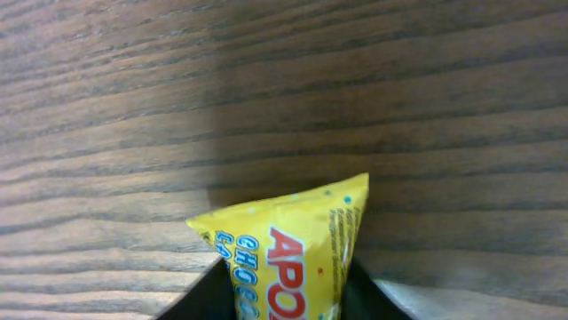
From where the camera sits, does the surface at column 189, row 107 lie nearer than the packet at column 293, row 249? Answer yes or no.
no
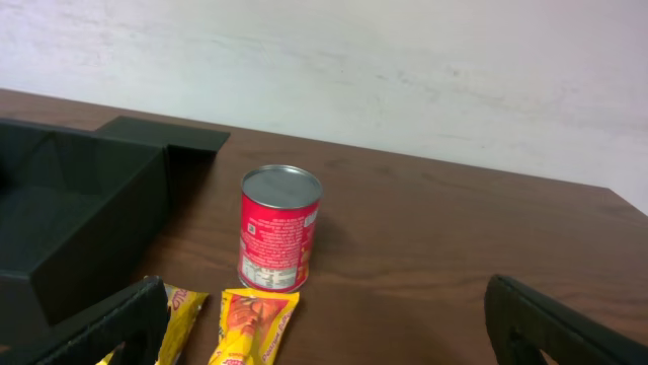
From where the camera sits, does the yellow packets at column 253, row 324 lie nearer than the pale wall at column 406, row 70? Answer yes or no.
yes
